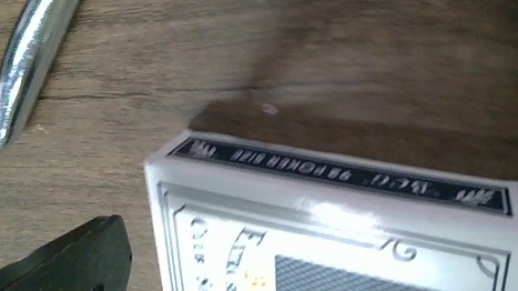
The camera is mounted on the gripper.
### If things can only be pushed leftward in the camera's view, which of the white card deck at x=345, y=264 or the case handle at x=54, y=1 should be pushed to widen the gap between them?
The case handle.

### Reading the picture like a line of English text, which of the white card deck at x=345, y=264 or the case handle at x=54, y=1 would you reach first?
The case handle.

